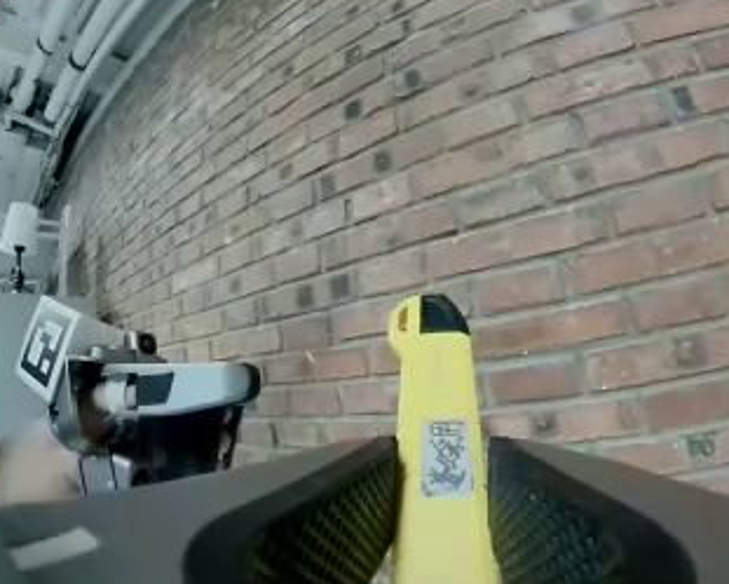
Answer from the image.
knife in view: yes
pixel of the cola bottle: can't see any cola bottle
camera depth of the spot at pixel [376, 231] (cm): 53
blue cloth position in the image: blue cloth not found
